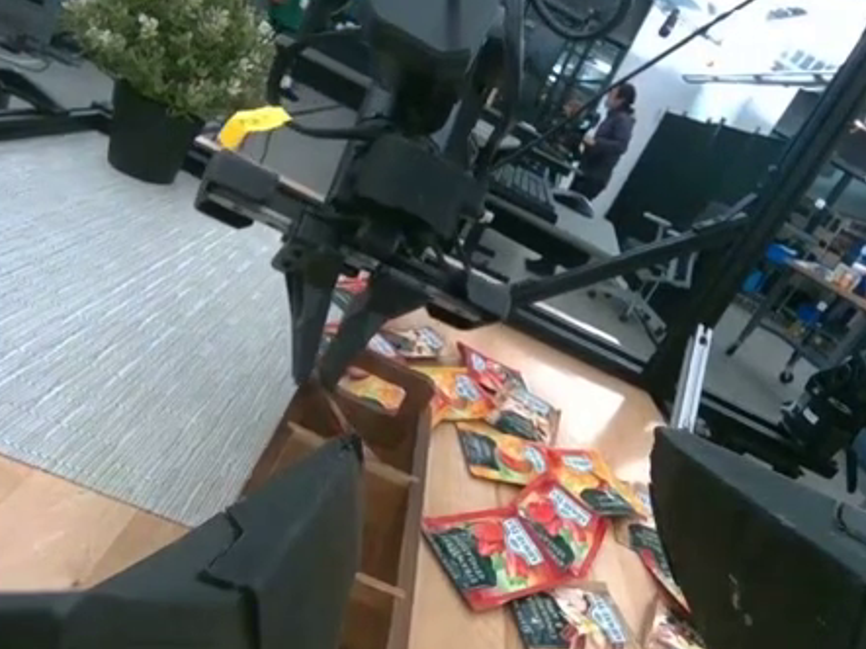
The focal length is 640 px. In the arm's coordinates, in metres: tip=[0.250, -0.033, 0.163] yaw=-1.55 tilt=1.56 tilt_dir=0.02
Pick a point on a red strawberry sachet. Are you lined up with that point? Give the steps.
Red strawberry sachet: at (499, 565)
Where the gripper would land, going straight down: below the image
Gap right in the image ~ 0.104 m
Gap up in the image ~ 0.193 m
Image right, in the arm's axes = (cos(yaw), sin(yaw)) = (cos(-1.55), sin(-1.55)) = (0.021, -1.000)
Image up, in the arm's axes = (-sin(yaw), cos(yaw)) = (1.000, 0.021)
Move = gap right * image right + gap up * image up = 0.104 * (0.021, -1.000) + 0.193 * (1.000, 0.021) = (0.195, -0.100) m
Target = tip + move = (0.250, -0.033) + (0.195, -0.100) = (0.445, -0.133) m
Length of the move = sqrt(0.195**2 + (-0.100)**2) = 0.219 m
Lined up (within 0.02 m)? 0.219 >= 0.02, so no
